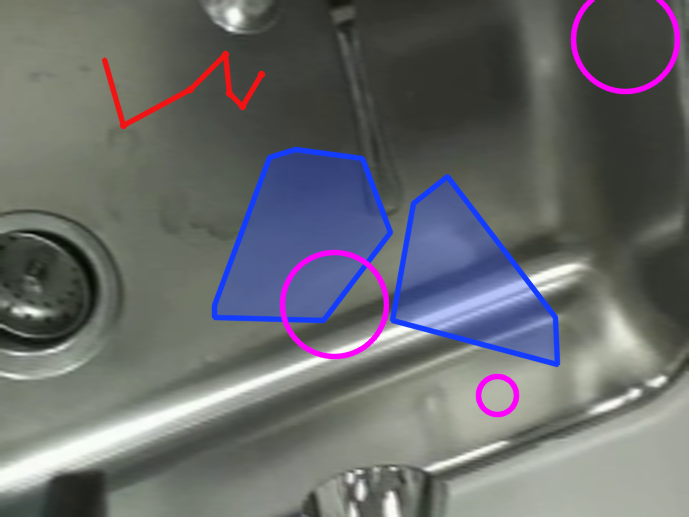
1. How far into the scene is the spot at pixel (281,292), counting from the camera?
29.2 inches
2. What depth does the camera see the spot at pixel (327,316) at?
29.8 inches
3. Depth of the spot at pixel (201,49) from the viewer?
25.9 inches
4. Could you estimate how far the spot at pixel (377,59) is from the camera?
27.1 inches
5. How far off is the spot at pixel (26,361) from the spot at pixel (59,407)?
1.6 inches
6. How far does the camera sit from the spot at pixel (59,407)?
29.0 inches
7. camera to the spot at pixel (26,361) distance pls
28.3 inches
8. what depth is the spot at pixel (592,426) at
26.9 inches
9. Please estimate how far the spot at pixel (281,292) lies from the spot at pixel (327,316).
1.4 inches
